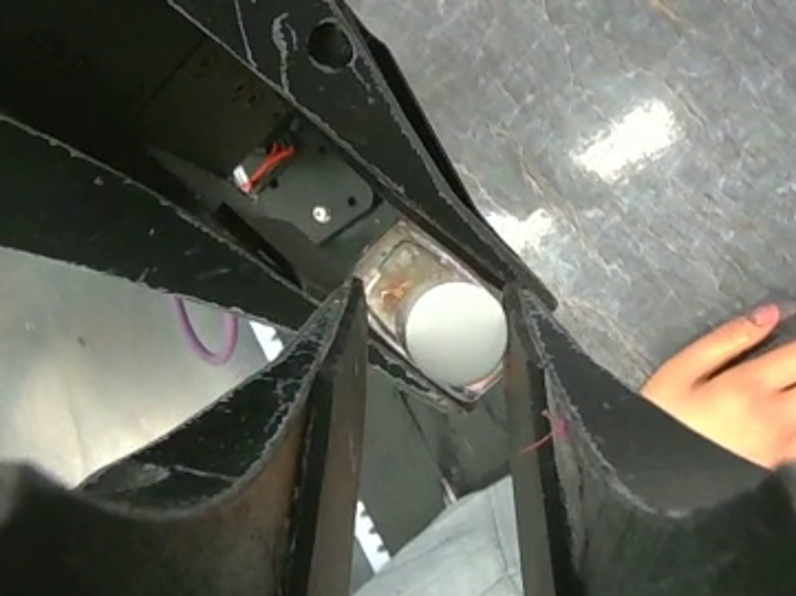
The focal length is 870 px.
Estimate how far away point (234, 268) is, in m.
0.157
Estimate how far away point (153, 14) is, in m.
0.146
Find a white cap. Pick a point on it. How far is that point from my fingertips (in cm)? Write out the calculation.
Where the fingertips would meet: pixel (434, 306), depth: about 14.9 cm
White cap: pixel (457, 325), depth: about 12.9 cm
Ahead = object depth - fingertip depth = 12.9 - 14.9 = -2.0 cm
Right of the fingertips: about 0.4 cm
Down from the fingertips: about 0.0 cm
Distance = sqrt(ahead^2 + right^2 + down^2) = sqrt((-2.0)^2 + 0.4^2 + 0.0^2) = 2.0 cm
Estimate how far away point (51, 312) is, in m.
0.607
